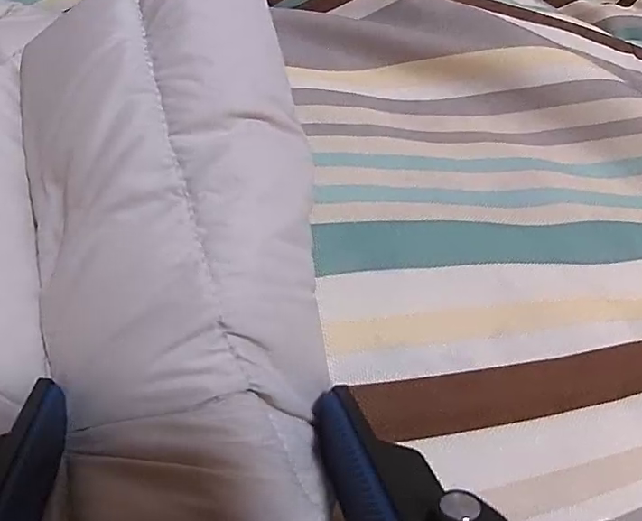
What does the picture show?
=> A pale grey, padded and stitched fabric item lies on a fabric with teal, brown, cream, grey and white stripes, with dark gripper fingers at the bottom edge.
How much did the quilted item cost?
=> The photo doesn't show what the quilted item cost, so I can't tell.
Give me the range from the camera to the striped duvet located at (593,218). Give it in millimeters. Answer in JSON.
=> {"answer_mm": 195}
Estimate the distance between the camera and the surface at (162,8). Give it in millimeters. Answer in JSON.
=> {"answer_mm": 126}
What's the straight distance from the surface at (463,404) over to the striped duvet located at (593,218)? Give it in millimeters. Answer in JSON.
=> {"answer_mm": 102}
